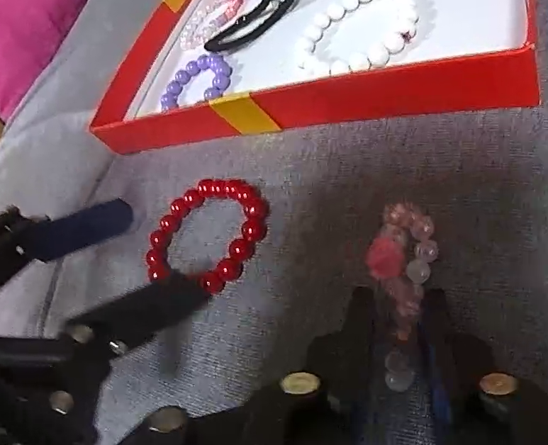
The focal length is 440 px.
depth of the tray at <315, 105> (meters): 0.177
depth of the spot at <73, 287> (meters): 0.243
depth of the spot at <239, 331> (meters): 0.164
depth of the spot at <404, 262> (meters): 0.130
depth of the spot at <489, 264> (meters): 0.123
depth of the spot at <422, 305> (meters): 0.110
